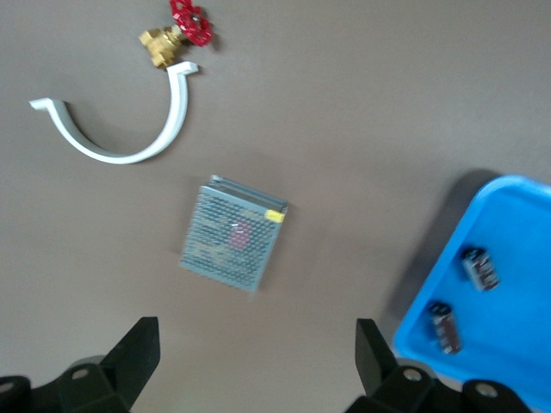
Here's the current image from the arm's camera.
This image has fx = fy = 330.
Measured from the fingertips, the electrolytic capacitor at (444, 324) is 0.342 meters away.
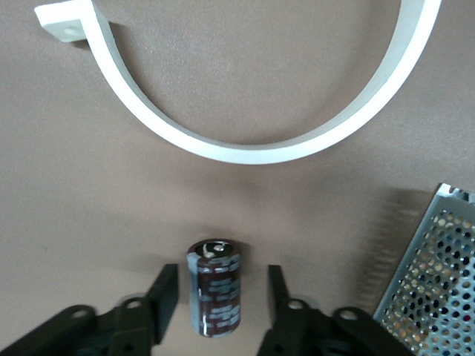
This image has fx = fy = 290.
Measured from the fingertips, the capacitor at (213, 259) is 0.025 meters away.
